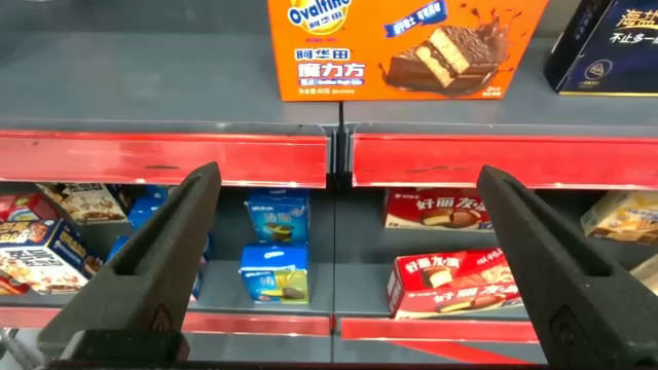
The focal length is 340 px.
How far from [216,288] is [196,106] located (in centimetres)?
37.9

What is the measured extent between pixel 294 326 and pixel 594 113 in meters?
0.470

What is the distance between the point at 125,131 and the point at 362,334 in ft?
1.480

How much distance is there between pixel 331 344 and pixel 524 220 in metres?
0.609

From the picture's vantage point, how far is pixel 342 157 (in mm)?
252

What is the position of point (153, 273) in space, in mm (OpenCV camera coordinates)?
(-39, 20, 75)

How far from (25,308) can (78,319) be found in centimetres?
70.3

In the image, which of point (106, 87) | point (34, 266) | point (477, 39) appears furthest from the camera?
point (34, 266)

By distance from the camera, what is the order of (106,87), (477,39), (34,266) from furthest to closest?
(34,266), (106,87), (477,39)

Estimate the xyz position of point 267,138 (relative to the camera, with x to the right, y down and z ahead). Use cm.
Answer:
(-4.3, -3.3, 24.3)

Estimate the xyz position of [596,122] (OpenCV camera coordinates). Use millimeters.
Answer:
(193, -44, 238)

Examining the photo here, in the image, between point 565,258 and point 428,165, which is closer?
point 565,258

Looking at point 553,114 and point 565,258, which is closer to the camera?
point 565,258

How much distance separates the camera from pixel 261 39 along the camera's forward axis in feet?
1.080

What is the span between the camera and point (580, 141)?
0.766ft

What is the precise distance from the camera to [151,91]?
276mm

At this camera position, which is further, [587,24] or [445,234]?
[445,234]

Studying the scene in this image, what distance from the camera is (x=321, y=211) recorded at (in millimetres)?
650

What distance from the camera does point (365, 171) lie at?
251mm

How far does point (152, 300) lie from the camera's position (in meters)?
0.073

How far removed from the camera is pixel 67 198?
0.588 meters

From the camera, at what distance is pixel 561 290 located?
79mm

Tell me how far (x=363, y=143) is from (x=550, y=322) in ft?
0.563
